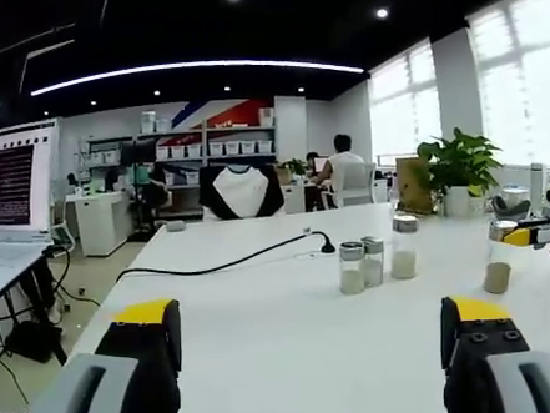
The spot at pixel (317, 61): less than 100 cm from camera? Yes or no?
No.
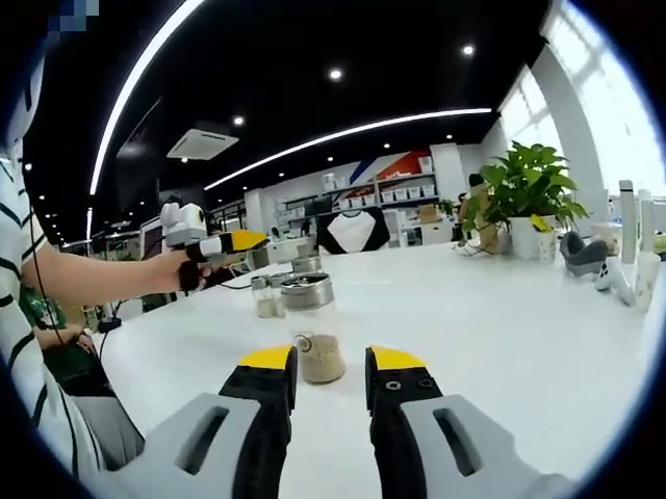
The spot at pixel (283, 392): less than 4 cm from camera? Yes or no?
No.
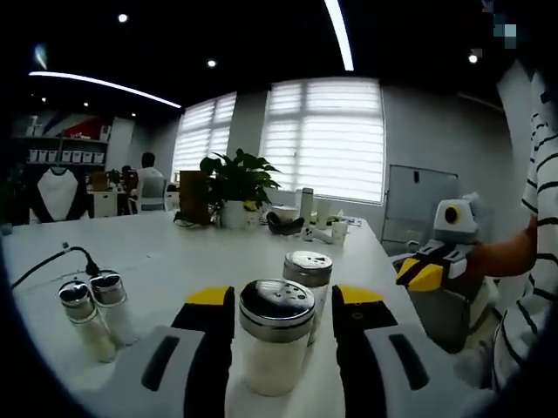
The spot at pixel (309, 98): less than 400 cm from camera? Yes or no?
Yes.
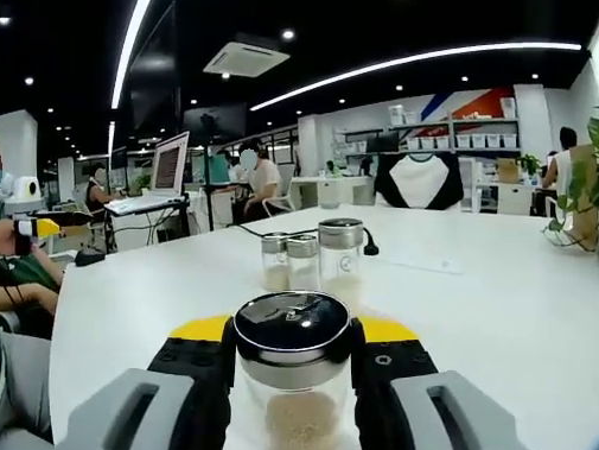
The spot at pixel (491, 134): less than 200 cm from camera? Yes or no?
No.
